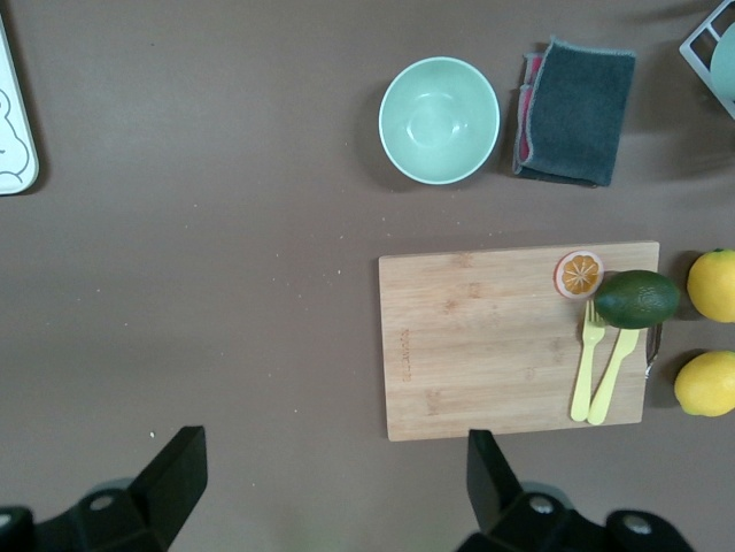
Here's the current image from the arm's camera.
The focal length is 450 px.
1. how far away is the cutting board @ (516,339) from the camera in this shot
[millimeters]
535 mm
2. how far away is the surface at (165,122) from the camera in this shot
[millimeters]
479 mm
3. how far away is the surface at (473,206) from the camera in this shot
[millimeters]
510 mm
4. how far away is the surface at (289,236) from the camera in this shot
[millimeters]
512 mm
